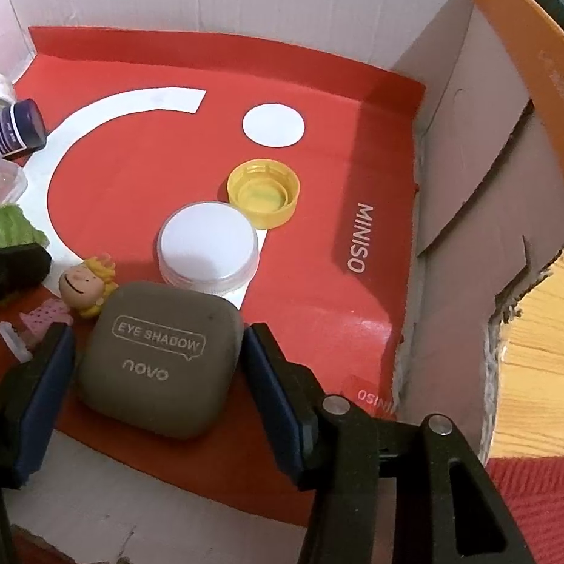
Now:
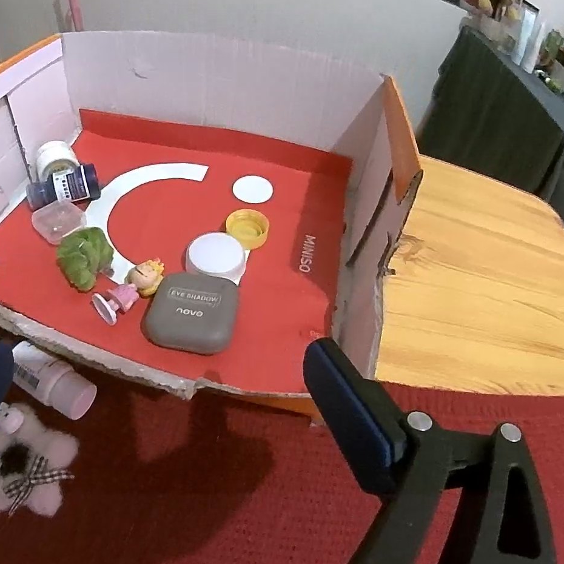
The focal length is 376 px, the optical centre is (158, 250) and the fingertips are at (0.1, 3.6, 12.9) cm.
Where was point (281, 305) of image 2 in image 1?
[315, 339]
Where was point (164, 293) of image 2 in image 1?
[108, 325]
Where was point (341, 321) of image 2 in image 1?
[406, 364]
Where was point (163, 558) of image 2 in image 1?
out of view
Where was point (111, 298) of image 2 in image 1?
[24, 330]
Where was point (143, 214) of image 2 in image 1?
[105, 168]
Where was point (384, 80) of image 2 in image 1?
out of view
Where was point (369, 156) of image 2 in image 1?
[451, 81]
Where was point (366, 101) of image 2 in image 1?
out of view
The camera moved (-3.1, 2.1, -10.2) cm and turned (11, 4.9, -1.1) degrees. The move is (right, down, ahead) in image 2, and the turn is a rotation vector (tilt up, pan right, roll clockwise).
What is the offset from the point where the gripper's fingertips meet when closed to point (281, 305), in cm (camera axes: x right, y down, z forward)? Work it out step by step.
In image 1: (315, 339)
Lens distortion: large, but it has little effect on this depth
Without the rotation = (315, 339) rotated by (-11, -4.9, 1.1) degrees = (285, 418)
Disparity in y = 418 − 305 = 113 px
Pixels from centre = 418 − 250 = 168 px
Depth = (focal length × move down − pixels from centre × move ahead) / disparity = (376 × 2.1 − 168 × (-10.2)) / 113 = (789.6 − (-1713.6)) / 113 = 2503.2 / 113 = 22.2 cm
Right of the camera ≈ 7.6 cm
Down from the camera ≈ 3.4 cm
Offset = (right, down, depth) − fingertips = (7.6, 3.4, 22.2) − (0.1, 3.6, 12.9) = (7.5, -0.2, 9.3) cm
Between the fingers? no
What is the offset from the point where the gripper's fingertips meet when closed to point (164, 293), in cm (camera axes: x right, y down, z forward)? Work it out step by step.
In image 1: (108, 325)
Lens distortion: small
Without the rotation = (108, 325) rotated by (-11, -4.9, 1.1) degrees = (68, 405)
Disparity in y = 405 − 293 = 112 px
Pixels from centre = 405 − 250 = 155 px
Depth = (focal length × move down − pixels from centre × move ahead) / disparity = (376 × 2.1 − 155 × (-10.2)) / 112 = (789.6 − (-1581)) / 112 = 2370.6 / 112 = 21.2 cm
Right of the camera = (x − centre x) × depth / focal length = (164 − 158) × 21.2 / 376 = 0.3 cm
Down from the camera = (y − centre y) × depth / focal length = (293 − 250) × 21.2 / 376 = 2.4 cm
Offset = (right, down, depth) − fingertips = (0.3, 2.4, 21.2) − (0.1, 3.6, 12.9) = (0.2, -1.2, 8.3) cm
Between the fingers? no
